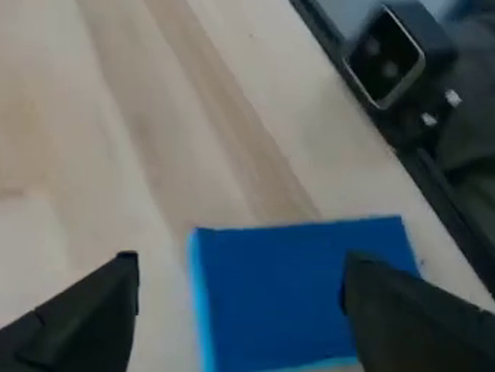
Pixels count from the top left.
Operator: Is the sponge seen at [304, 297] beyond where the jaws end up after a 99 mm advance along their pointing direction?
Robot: Nope
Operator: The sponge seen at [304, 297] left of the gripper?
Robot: Nope
